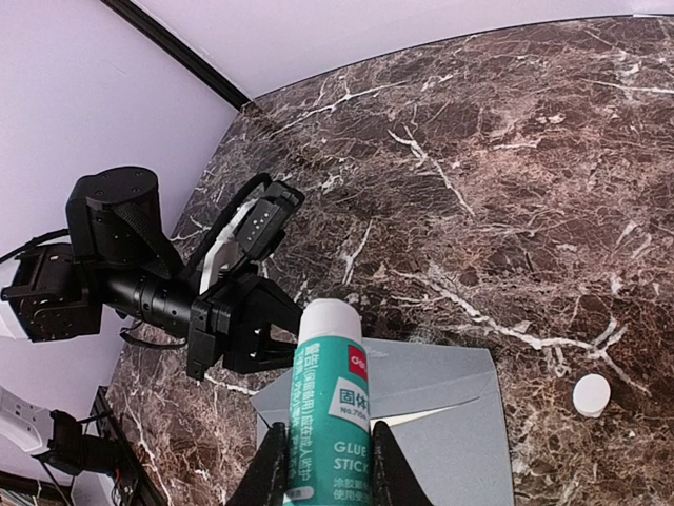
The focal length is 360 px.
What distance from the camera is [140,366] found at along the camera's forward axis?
1.765 ft

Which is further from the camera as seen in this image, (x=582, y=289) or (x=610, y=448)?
(x=582, y=289)

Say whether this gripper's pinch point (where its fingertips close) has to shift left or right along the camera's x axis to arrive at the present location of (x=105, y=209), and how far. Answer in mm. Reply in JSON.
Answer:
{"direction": "left", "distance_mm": 147}

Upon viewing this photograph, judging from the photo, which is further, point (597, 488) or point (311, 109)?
point (311, 109)

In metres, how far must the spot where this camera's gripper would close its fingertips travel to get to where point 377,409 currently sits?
0.186

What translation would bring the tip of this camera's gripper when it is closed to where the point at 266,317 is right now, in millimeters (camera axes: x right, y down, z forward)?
(-43, -7, 155)

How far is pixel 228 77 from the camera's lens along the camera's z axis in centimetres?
73.9

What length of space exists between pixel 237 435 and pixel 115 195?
0.879 ft

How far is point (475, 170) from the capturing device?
30.5 cm

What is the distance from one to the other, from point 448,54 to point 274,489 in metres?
0.486

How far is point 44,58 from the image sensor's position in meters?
0.480

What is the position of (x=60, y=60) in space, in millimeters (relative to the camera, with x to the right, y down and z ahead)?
(-527, -380, 505)

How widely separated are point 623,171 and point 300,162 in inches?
15.45

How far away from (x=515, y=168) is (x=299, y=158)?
30.4 centimetres

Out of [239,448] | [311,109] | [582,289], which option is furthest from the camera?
[311,109]

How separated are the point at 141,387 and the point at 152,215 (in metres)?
0.413

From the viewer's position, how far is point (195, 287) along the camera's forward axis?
0.259 metres

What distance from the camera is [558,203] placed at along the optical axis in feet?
0.792

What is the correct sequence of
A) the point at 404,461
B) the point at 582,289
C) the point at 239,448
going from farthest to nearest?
1. the point at 239,448
2. the point at 582,289
3. the point at 404,461

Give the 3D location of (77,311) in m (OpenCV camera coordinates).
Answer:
(-0.193, 0.045, 0.230)

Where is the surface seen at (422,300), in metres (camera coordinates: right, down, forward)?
(0.078, 0.038, 0.285)

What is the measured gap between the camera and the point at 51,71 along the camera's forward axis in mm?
497

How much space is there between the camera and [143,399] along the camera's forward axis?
489mm

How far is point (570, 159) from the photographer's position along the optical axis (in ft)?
0.812

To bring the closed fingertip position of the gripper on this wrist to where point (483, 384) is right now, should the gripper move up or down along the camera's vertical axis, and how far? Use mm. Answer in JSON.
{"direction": "down", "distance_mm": 38}

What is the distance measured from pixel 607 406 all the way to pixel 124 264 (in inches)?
13.52

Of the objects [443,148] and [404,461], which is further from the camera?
[443,148]
